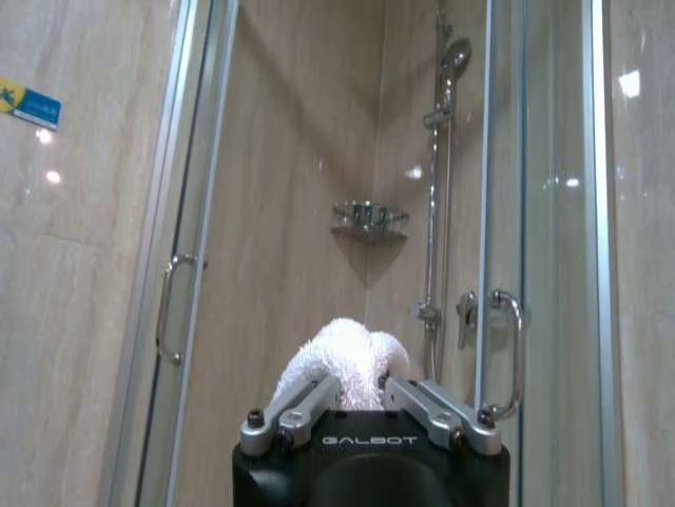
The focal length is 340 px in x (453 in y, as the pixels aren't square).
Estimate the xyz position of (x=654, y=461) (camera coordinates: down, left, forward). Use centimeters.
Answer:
(30.2, -62.1, 68.1)

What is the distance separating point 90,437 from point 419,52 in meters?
1.501

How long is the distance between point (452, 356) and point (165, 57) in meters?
1.138

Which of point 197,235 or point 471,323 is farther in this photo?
point 471,323

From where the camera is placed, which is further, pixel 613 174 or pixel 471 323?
pixel 471 323

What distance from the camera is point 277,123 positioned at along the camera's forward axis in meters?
1.275

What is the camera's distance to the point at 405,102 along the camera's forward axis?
57.51 inches

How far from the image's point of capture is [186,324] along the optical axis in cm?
63.5

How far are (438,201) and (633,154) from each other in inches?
21.38

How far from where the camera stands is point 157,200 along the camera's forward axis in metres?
0.993

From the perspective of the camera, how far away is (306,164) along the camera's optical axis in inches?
52.68

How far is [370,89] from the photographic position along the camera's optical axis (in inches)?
62.12

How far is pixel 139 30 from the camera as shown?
40.24 inches

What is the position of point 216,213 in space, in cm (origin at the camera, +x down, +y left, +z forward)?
(-10.2, 38.4, 106.1)

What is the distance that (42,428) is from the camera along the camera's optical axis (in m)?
0.838

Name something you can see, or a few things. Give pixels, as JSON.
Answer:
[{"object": "towel", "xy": [343, 359]}]

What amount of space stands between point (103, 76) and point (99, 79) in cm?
1.4

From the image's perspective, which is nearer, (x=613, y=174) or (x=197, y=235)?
(x=197, y=235)
